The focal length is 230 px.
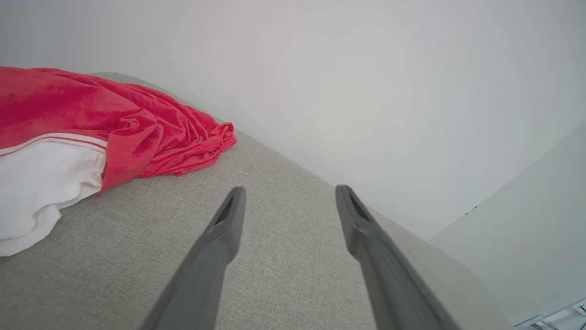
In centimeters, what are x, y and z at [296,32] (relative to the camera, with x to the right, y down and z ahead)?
(1.1, -29.4, 51.5)

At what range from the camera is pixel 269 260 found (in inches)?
9.98

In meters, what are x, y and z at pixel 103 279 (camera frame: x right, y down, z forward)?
(-0.147, 0.092, 0.170)

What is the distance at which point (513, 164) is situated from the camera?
63.2 cm

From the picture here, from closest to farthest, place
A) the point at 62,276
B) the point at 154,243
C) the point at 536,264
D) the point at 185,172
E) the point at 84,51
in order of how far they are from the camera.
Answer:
the point at 62,276 → the point at 154,243 → the point at 185,172 → the point at 84,51 → the point at 536,264

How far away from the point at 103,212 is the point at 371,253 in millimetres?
241

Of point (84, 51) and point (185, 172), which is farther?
point (84, 51)

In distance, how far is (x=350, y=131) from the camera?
62.4 cm

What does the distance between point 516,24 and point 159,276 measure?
0.79 meters

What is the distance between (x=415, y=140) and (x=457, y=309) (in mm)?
401

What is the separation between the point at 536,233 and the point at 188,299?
1270 mm

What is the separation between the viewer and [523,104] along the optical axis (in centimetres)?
55.1

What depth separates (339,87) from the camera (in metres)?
0.57

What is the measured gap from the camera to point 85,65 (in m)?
0.60

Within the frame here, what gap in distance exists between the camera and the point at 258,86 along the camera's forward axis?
0.58m

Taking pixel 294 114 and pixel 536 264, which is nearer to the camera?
pixel 294 114

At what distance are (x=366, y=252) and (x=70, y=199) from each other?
0.24 m

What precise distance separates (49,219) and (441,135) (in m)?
0.75

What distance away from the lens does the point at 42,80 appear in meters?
0.23

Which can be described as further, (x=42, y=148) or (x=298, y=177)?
(x=298, y=177)

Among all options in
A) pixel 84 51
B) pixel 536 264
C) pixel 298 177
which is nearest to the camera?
pixel 298 177

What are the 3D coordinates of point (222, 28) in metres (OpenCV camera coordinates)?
(-0.164, -0.311, 0.524)

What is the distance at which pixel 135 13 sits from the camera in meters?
0.52
